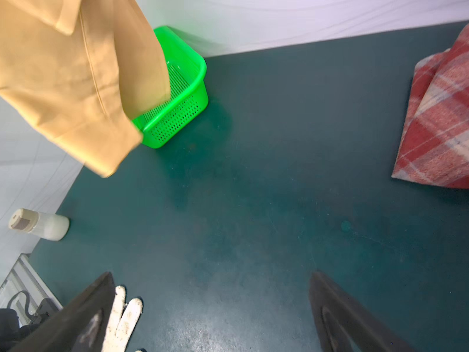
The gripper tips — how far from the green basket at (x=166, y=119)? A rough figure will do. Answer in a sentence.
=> The distance from the fingertips to the green basket at (x=166, y=119) is 421 mm.
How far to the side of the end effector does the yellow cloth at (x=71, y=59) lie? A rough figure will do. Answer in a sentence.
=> Compared with the fingertips, the yellow cloth at (x=71, y=59) sits off to the side by 154 mm left.
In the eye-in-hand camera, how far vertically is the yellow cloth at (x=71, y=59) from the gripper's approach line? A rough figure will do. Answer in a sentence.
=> To line the gripper up with the yellow cloth at (x=71, y=59) in its own frame, it must move 92 mm up.
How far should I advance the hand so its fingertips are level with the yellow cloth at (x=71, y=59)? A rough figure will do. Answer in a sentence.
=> Along the tool axis, the yellow cloth at (x=71, y=59) sits beyond the tool tip by 193 mm.
